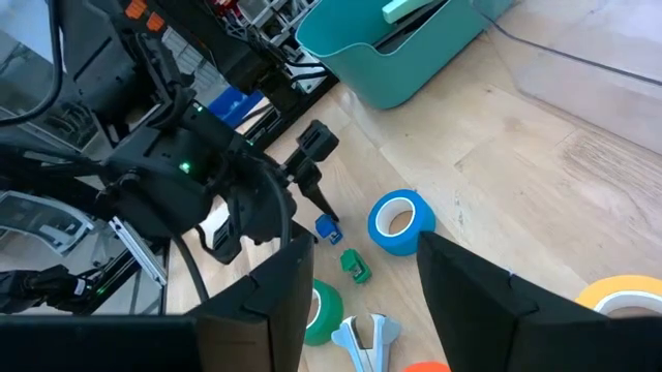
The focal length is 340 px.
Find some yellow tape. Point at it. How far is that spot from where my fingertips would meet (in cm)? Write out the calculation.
Where the fingertips would meet: at (365, 245), depth ≈ 10.9 cm
Yellow tape: at (626, 295), depth ≈ 19.5 cm
Forward = object depth − fingertip depth = 19.5 − 10.9 = 8.6 cm
Right of the fingertips ≈ 16.1 cm
Down from the fingertips ≈ 4.4 cm
Total distance = √(forward² + right² + down²) = √(8.6² + 16.1² + 4.4²) = 18.8 cm
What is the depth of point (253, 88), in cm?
54.5
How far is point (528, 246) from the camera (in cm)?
26.3
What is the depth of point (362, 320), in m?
0.316
